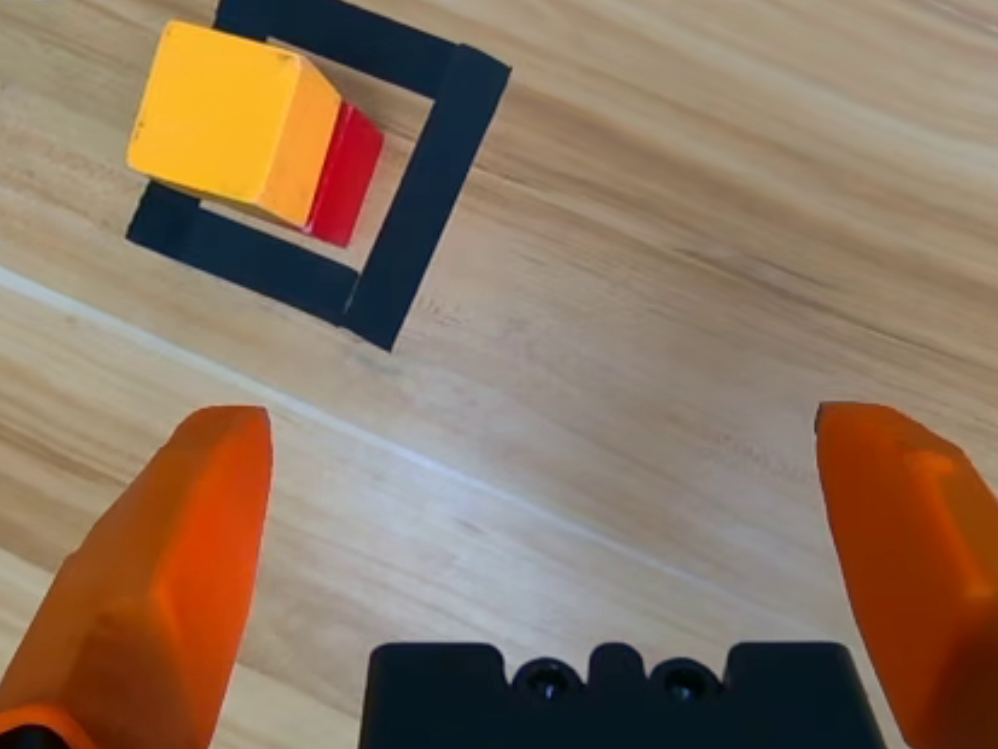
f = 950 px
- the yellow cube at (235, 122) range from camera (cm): 23.9
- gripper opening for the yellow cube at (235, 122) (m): 0.049
